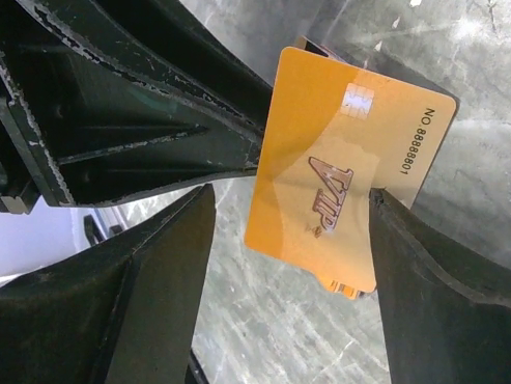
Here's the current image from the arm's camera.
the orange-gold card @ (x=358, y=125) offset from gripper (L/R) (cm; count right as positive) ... 2.2
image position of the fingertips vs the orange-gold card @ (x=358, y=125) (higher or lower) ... lower
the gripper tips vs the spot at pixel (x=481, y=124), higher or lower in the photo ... lower
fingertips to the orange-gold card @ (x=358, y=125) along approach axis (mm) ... 13
